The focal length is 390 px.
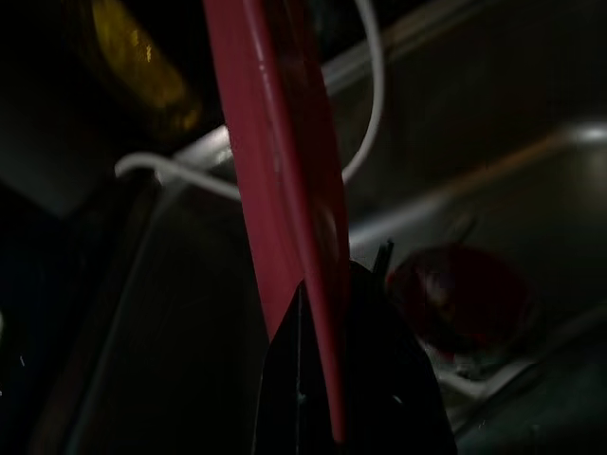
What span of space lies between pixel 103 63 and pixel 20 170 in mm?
141

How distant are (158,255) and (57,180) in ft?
0.489

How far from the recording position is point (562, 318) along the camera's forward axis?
332 mm

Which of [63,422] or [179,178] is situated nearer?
[63,422]

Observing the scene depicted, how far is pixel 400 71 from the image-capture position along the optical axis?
0.365 meters

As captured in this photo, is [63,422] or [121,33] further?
[121,33]

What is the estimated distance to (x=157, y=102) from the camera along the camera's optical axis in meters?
0.432

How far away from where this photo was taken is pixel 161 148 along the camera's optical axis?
444mm

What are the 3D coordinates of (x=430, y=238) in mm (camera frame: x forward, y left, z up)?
(439, -148, -22)

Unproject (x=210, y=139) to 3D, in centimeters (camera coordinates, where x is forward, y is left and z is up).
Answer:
(41.7, 10.0, 8.7)

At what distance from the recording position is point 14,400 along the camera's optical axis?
255mm

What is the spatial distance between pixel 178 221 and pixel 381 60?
260mm

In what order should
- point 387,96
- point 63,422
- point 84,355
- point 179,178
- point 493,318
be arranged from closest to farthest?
point 63,422
point 84,355
point 493,318
point 387,96
point 179,178

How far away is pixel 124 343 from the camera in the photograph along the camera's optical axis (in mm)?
304

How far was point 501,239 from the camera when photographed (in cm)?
39.7

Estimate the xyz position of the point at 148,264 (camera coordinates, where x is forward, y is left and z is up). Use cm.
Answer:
(36.3, 14.6, -4.3)

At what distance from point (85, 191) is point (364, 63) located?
0.330m

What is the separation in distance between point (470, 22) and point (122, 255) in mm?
383

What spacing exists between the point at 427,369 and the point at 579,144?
0.431 m

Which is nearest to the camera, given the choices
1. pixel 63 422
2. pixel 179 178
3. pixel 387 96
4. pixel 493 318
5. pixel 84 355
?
pixel 63 422

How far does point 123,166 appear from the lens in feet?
1.437

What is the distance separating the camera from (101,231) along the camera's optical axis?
1.210 feet

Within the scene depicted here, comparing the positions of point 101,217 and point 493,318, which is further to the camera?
point 101,217
